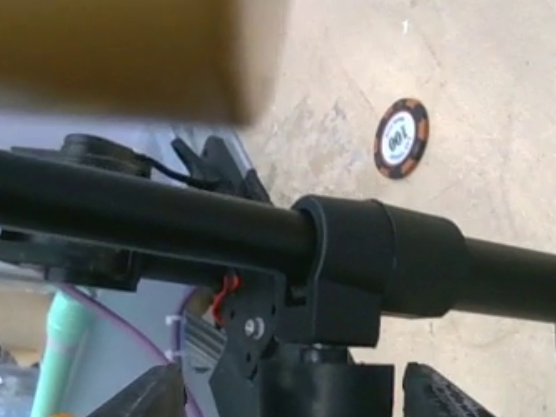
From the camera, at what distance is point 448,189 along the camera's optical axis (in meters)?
0.325

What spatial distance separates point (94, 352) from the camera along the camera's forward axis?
2.550 ft

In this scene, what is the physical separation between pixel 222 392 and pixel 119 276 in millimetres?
109

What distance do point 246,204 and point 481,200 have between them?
0.197 meters

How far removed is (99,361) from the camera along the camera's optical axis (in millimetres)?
756

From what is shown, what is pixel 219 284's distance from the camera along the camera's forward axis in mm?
493

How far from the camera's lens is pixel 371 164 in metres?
0.385

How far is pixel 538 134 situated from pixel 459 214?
5.0 cm

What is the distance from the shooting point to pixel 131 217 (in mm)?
120

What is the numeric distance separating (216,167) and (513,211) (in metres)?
0.298

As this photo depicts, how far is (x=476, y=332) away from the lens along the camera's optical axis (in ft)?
0.959

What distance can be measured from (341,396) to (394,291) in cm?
2.4

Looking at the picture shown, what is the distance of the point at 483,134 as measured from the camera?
311mm

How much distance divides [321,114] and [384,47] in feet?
0.213

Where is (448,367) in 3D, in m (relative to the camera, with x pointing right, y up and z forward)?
(0.073, -0.068, 0.303)

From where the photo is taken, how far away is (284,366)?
0.418 ft

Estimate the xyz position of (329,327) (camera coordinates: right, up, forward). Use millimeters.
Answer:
(9, -21, 127)

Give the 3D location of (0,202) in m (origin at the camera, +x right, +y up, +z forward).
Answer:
(-0.042, 0.001, 0.111)
